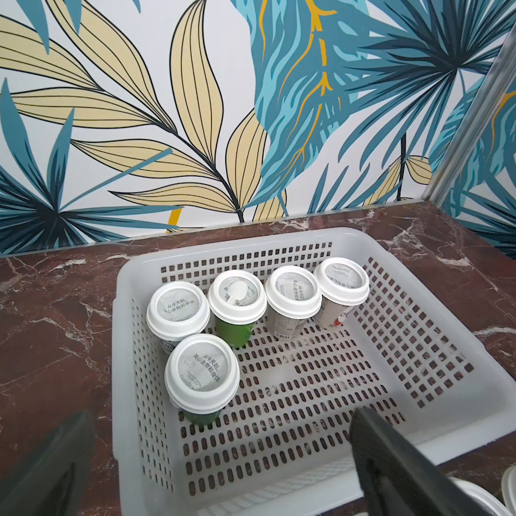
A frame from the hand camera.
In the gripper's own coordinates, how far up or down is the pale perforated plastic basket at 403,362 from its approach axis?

18.3 centimetres down.

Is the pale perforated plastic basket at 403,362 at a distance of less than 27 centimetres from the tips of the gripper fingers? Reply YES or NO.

NO.

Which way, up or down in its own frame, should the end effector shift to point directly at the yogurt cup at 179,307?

Down.

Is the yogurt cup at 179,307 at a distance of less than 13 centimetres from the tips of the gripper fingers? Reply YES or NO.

NO.

